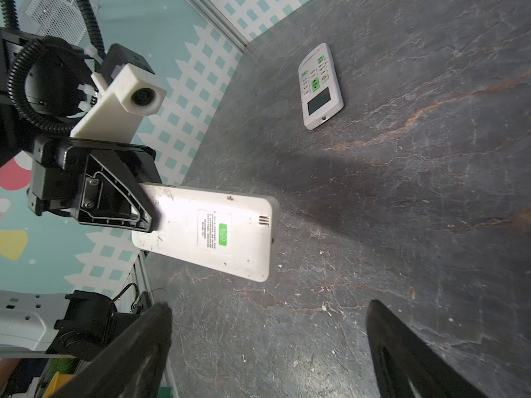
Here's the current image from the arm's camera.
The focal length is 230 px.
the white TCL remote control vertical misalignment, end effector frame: 5 centimetres up.
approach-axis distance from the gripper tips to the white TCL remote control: 26 centimetres.
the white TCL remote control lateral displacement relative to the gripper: 8 centimetres right.
